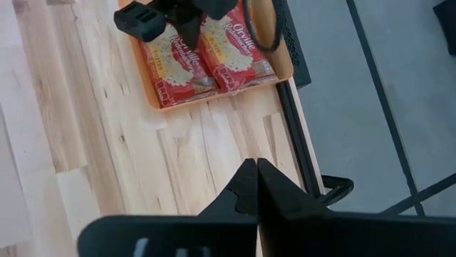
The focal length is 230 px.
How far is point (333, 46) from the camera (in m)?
1.46
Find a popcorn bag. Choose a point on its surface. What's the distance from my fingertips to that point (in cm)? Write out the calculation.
Where the fingertips would meet: pixel (251, 168), depth ≈ 10.9 cm
Popcorn bag: pixel (184, 83), depth ≈ 35.6 cm
Forward = object depth - fingertip depth = 35.6 - 10.9 = 24.7 cm
Right of the fingertips ≈ -8.1 cm
Down from the fingertips ≈ -9.0 cm
Straight-line distance = √(forward² + right² + down²) = √(24.7² + (-8.1)² + (-9.0)²) = 27.5 cm
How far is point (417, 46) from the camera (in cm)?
170.1
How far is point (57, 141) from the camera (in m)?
0.33
